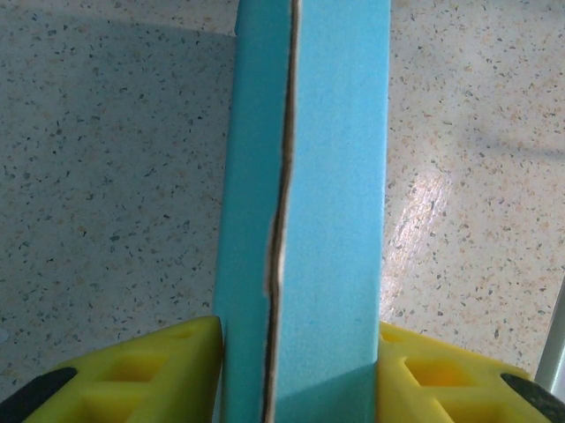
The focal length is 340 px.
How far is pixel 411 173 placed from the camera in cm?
21.0

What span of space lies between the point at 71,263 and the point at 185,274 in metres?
0.060

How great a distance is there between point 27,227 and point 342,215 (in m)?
0.186

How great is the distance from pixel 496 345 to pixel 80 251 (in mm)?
244

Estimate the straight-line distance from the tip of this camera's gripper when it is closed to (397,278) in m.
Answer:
0.127

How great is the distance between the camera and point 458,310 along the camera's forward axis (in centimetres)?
20.3

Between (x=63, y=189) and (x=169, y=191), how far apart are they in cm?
5.7

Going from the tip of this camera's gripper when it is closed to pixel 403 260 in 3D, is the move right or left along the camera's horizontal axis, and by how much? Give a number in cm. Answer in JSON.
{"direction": "right", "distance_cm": 7.1}

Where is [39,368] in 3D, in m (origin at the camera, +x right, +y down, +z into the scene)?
(-0.124, 0.081, 0.173)

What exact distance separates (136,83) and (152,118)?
2.3cm

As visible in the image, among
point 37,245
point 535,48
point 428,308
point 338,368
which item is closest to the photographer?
point 338,368

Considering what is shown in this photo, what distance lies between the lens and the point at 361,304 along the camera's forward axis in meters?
0.066

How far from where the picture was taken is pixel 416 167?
0.211 meters

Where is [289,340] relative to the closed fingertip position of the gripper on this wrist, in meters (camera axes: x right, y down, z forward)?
(0.000, -0.011, -0.032)

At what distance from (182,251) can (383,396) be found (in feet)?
0.475

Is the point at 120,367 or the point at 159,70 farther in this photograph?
the point at 159,70

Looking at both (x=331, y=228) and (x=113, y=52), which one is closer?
(x=331, y=228)

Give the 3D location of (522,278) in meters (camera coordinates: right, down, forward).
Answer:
(0.148, 0.042, 0.211)

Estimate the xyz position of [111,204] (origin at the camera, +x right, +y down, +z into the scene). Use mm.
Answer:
(-93, -3, 187)

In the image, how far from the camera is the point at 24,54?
191 millimetres

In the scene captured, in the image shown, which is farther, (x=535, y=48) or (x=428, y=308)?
(x=535, y=48)

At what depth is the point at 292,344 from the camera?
61mm

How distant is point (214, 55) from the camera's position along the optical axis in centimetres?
20.4

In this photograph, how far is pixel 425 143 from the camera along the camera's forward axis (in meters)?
0.214

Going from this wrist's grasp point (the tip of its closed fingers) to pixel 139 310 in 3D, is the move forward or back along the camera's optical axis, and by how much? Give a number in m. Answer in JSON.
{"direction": "forward", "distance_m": 0.089}

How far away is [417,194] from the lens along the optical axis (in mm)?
209

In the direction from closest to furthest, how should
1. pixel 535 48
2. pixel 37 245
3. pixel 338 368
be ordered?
pixel 338 368
pixel 37 245
pixel 535 48
